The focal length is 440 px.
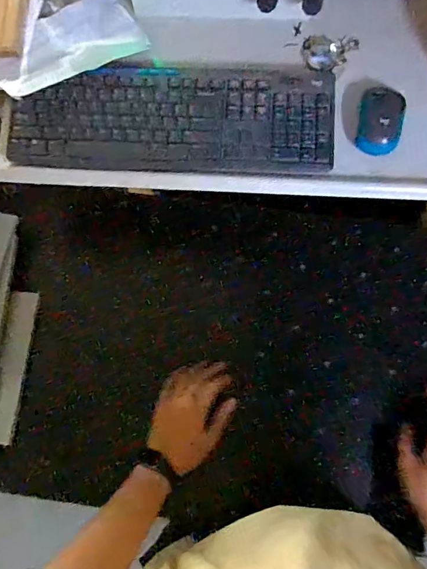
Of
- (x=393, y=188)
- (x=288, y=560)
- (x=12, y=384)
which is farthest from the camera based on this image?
(x=12, y=384)

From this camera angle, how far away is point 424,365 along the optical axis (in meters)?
0.663

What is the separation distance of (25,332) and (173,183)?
323 millimetres

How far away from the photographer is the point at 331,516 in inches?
20.74

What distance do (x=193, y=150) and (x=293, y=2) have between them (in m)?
0.239

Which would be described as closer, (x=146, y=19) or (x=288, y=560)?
(x=288, y=560)

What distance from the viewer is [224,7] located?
617 mm

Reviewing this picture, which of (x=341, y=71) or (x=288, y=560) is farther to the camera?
(x=341, y=71)

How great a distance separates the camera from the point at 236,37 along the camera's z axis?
0.636m

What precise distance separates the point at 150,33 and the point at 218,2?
105mm

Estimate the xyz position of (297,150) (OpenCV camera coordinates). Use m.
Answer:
(0.111, -0.177, 0.594)

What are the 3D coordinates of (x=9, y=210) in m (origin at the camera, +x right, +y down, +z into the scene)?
(-0.314, -0.114, 0.685)

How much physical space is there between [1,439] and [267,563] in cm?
42.6

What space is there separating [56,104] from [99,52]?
9.0 centimetres

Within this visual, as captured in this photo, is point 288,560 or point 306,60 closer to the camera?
point 288,560

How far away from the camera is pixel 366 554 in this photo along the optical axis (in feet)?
1.567

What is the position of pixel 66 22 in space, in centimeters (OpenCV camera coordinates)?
(-20.7, -37.0, 63.9)

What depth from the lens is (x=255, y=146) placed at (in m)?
0.601

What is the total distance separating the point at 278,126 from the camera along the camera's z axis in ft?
1.954

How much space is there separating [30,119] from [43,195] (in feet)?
0.434

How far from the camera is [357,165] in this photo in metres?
0.589

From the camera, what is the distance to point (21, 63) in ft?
2.016

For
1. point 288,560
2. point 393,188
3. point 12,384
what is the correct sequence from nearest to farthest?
1. point 288,560
2. point 393,188
3. point 12,384
